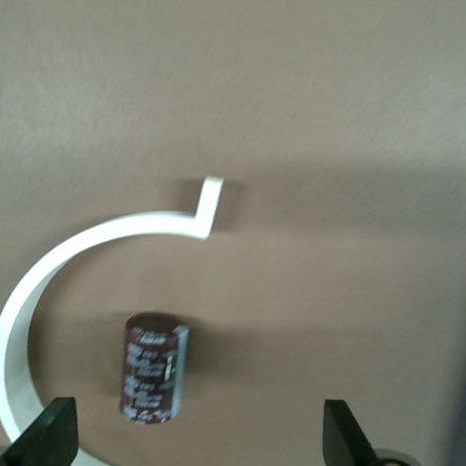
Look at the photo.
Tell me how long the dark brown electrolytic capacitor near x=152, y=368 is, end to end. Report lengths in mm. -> About 52 millimetres.
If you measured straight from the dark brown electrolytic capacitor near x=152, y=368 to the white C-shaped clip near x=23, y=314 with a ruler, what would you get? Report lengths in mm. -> Around 65 millimetres, point to point.
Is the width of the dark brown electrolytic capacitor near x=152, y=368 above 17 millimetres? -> Yes
